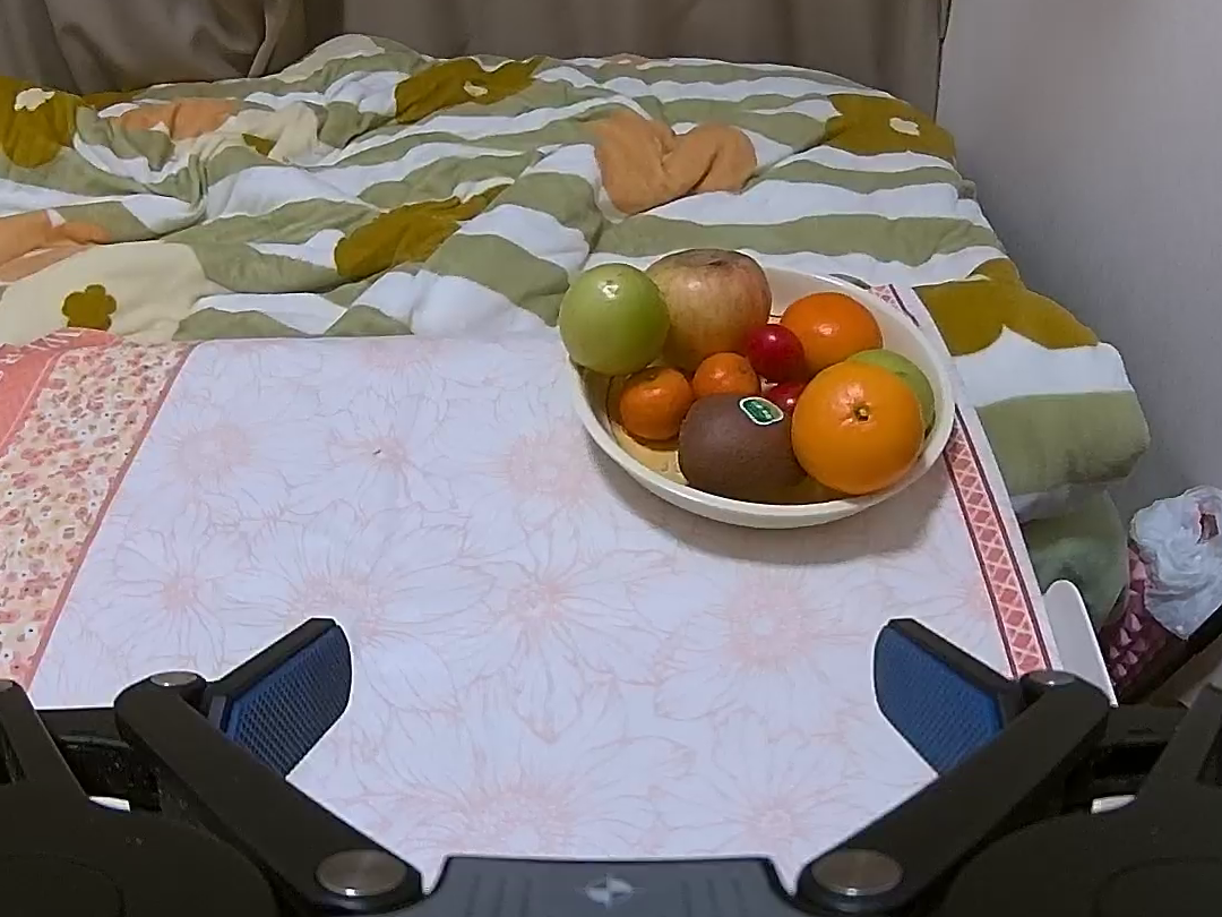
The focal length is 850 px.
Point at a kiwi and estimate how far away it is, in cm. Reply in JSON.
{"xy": [736, 450], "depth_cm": 37.7}
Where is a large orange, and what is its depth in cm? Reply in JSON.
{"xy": [854, 429], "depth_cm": 34.6}
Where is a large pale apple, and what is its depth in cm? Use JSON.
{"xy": [716, 291], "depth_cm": 42.5}
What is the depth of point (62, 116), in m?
1.010
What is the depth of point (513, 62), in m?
1.350
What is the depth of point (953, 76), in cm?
129.1
